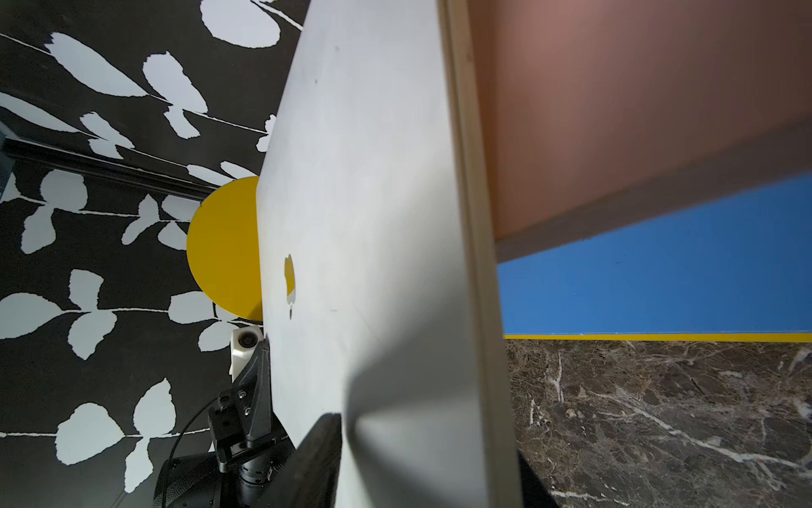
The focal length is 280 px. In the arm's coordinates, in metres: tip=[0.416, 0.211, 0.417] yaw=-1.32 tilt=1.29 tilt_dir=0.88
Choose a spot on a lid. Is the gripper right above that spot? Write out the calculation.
Lid: pixel (373, 221)
Going straight down, the gripper lands at: (403, 423)
Offset right in the picture ≈ 0.031 m (measured in the arm's xy plane; from this camera angle, the point appears left of the landing spot)
Offset up in the picture ≈ 0.049 m
Picture right, in the arm's axes = (cos(yaw), sin(yaw)) = (cos(-1.32), sin(-1.32)) = (0.248, -0.969)
Picture up, in the arm's axes = (-sin(yaw), cos(yaw)) = (0.969, 0.248)
Move = offset right × picture right + offset up × picture up = 0.031 × (0.248, -0.969) + 0.049 × (0.969, 0.248) = (0.055, -0.018) m
Target = tip + move = (0.416, 0.211) + (0.055, -0.018) = (0.471, 0.193) m
Length of the move = √(0.055² + (-0.018)²) = 0.058 m
Lined up (within 0.02 m)? 0.058 ≥ 0.02, so no
